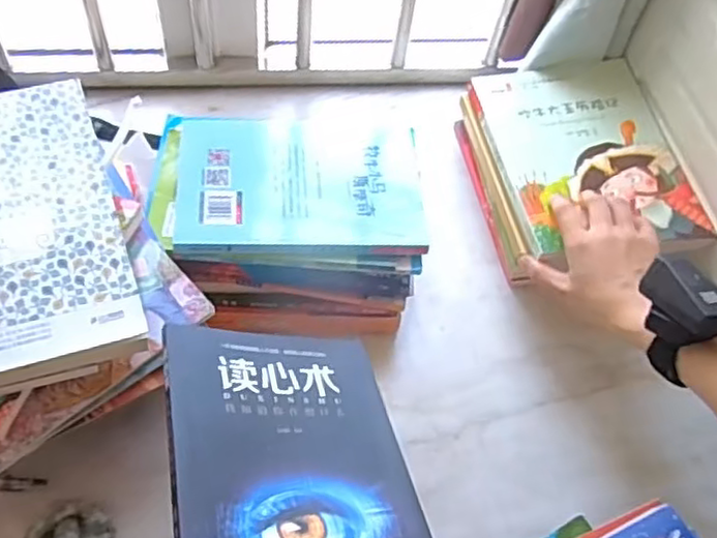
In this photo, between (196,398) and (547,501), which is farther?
(547,501)

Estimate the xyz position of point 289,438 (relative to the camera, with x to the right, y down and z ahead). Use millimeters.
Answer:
(-43, 104, 408)

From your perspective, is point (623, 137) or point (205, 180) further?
point (623, 137)

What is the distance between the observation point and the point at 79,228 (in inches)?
17.76

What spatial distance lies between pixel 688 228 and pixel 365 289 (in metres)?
0.306

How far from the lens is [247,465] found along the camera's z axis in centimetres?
38.2

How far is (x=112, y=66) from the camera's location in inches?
30.23

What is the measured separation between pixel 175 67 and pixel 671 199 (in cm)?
54.7

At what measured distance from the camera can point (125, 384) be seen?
47.1 cm

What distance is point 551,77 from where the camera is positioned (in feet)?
2.421

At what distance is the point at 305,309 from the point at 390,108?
13.32 inches

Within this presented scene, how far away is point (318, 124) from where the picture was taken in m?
0.837

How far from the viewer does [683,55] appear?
0.669 metres

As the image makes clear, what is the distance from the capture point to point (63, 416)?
17.66 inches

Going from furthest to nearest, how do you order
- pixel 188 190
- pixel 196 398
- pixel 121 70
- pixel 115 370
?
1. pixel 121 70
2. pixel 188 190
3. pixel 115 370
4. pixel 196 398

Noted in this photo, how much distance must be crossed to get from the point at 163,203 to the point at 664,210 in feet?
1.491

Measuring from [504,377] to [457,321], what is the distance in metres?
0.068

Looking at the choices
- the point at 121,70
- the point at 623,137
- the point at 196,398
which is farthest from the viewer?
the point at 121,70

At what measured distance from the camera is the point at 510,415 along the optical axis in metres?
0.609

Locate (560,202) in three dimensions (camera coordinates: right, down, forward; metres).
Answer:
(0.179, -0.059, 0.622)

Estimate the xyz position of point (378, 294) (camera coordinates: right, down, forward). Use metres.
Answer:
(0.016, 0.022, 0.583)

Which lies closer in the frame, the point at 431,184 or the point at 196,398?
the point at 196,398

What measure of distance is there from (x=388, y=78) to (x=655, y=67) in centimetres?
29.1
